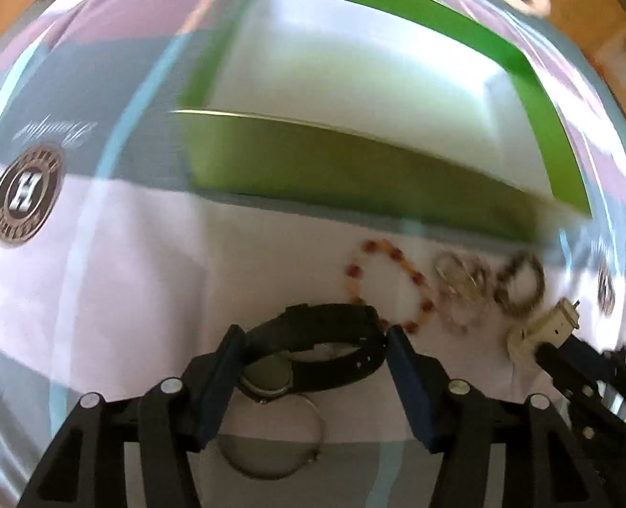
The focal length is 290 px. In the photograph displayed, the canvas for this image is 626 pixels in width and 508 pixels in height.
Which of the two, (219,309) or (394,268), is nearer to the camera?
(219,309)

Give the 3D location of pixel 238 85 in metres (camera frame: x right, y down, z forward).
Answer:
(-0.055, -0.126, 0.189)

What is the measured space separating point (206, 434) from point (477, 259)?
0.679ft

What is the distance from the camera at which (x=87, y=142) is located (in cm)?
15.5

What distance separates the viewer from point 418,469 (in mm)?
149

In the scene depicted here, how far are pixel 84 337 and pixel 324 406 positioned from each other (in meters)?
0.148

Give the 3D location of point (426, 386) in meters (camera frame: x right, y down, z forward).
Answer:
(0.034, 0.040, 0.077)

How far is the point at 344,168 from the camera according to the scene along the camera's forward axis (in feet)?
0.443

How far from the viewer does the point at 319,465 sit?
0.140 m

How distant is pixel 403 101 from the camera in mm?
221

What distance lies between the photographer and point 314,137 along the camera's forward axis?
11.4 cm

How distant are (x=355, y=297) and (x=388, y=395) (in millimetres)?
65

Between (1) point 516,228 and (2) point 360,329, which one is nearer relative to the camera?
(2) point 360,329

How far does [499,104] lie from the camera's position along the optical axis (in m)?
0.250

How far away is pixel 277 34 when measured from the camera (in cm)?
21.3

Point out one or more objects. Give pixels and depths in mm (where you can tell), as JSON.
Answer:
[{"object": "metal bangle", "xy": [266, 443]}, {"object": "black watch", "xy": [318, 348]}, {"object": "striped bedsheet", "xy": [123, 314], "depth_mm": 139}, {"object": "red bead bracelet", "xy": [389, 286]}, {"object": "green box", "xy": [361, 176], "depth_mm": 142}, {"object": "dark bead bracelet", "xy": [521, 281]}]

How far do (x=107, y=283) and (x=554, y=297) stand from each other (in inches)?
14.30
